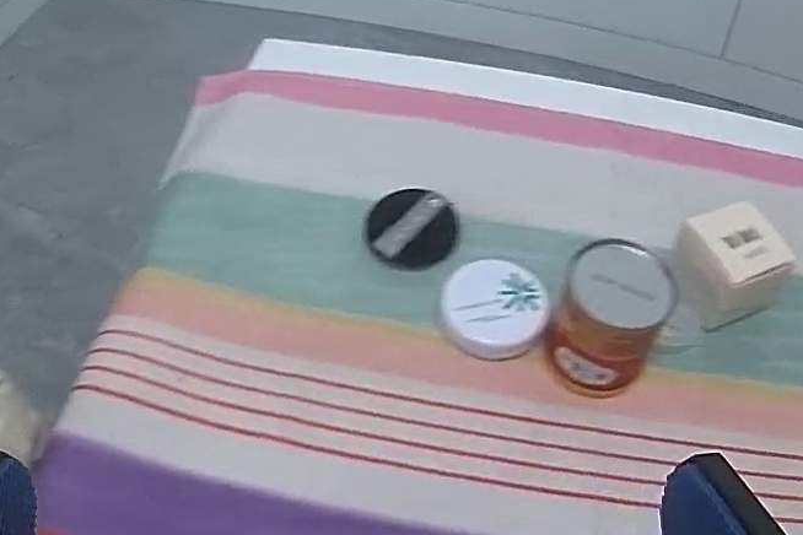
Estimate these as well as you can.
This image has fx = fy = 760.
What's the real length of the can, longest dimension (m)? A rough figure will do.
Answer:
0.08 m
How far away from the viewer does the can sit (m)? A rough figure will do.
Answer:
0.34 m
the depth at the box located at (737, 260) (m)? A rough figure will do.
Answer:
0.37 m
